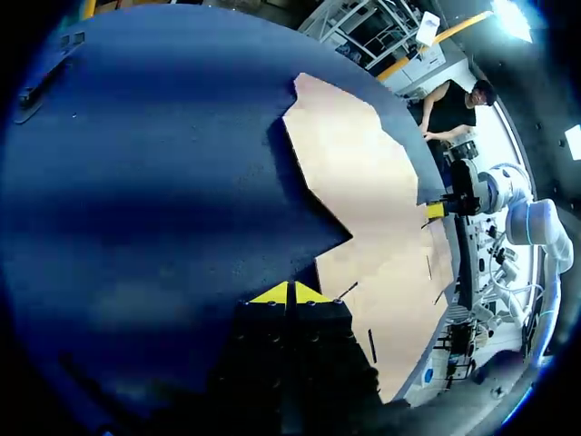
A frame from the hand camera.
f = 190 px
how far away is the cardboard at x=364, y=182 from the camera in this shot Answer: Roughly 0.184 meters
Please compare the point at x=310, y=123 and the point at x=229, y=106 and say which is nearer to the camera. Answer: The point at x=229, y=106
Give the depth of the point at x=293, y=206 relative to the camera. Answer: Roughly 0.127 meters
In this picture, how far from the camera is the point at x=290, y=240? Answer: Roughly 0.118 meters
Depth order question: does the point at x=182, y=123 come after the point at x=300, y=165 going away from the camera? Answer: Nope
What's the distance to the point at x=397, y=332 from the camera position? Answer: Roughly 0.156 meters
